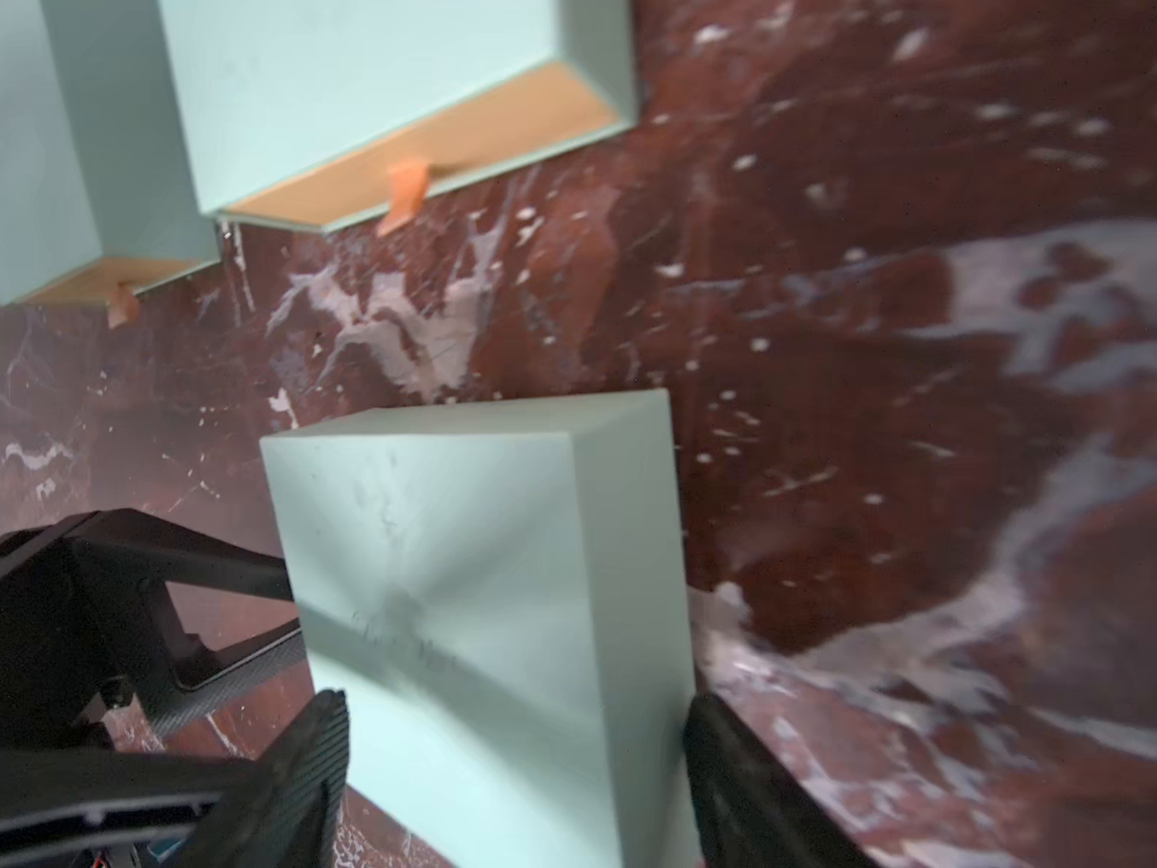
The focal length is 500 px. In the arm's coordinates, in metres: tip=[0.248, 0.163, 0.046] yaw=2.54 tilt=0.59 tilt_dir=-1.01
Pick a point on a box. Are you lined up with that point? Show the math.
Box: pixel (480, 529)
Going straight down, the gripper lands at: (514, 712)
Error right in the image ~ -0.002 m
Error up in the image ~ 0.037 m
Image right, in the arm's axes = (cos(yaw), sin(yaw)) = (cos(2.54), sin(2.54)) = (-0.824, 0.566)
Image up, in the arm's axes = (-sin(yaw), cos(yaw)) = (-0.566, -0.824)
Move = error right * image right + error up * image up = -0.002 * (-0.824, 0.566) + 0.037 * (-0.566, -0.824) = (-0.019, -0.032) m
New position = tip + move = (0.248, 0.163) + (-0.019, -0.032) = (0.229, 0.131) m
Length of the move = sqrt((-0.019)**2 + (-0.032)**2) = 0.037 m
Lined up (within 0.02 m)? 0.037 >= 0.02, so no
